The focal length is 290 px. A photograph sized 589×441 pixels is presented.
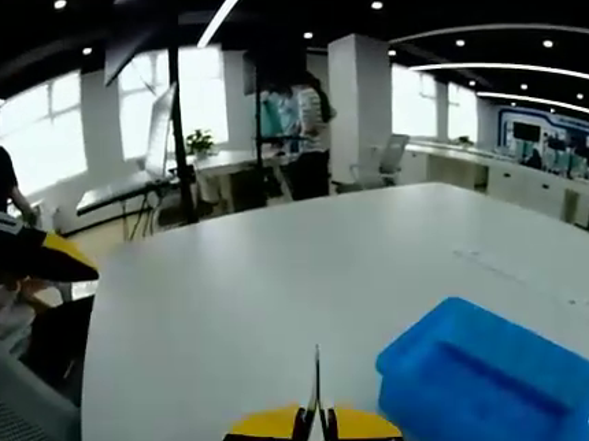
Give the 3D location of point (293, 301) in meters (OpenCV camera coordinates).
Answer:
(-0.001, 0.097, 0.335)

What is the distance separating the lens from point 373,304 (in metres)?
0.32

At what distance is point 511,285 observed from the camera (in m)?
0.33

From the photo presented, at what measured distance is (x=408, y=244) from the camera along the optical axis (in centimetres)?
48.4

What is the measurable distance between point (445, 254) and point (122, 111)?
418.0 centimetres

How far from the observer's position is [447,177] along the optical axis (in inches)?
116.77

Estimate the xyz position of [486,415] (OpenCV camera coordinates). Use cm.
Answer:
(15.0, 14.6, 15.0)

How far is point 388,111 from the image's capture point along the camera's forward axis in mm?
3724

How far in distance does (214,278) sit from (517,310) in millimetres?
418

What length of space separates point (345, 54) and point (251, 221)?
3.56m

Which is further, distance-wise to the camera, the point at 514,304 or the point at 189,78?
the point at 189,78

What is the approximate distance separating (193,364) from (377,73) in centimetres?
403.6

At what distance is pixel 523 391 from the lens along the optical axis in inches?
6.21

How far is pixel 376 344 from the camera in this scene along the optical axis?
10.00 inches

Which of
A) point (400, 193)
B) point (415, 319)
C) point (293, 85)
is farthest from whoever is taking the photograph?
point (293, 85)

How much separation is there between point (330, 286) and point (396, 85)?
16.786ft

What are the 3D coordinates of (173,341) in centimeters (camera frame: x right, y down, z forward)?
(-13.2, 12.5, 27.2)

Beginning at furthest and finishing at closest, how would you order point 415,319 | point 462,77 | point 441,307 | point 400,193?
point 462,77 > point 400,193 > point 415,319 > point 441,307

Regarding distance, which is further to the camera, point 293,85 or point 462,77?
point 462,77

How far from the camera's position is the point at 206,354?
0.25 m

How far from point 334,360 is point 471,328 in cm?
13.1

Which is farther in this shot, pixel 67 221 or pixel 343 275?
pixel 67 221

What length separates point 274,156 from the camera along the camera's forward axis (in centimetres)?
210.4
